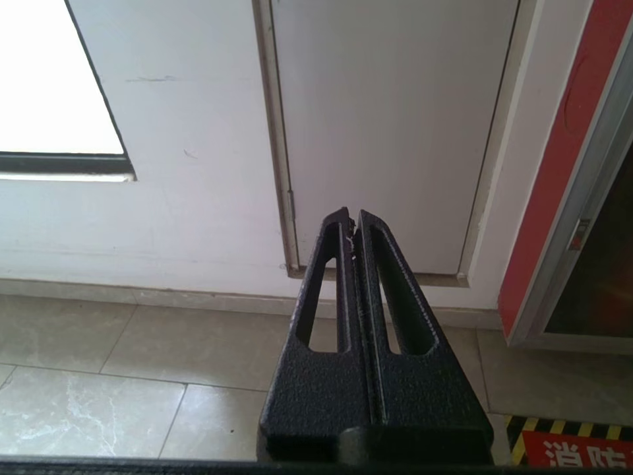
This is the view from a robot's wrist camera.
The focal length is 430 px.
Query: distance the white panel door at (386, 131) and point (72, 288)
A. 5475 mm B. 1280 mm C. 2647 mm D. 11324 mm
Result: B
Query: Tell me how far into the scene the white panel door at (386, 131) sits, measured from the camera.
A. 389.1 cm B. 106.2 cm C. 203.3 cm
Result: B
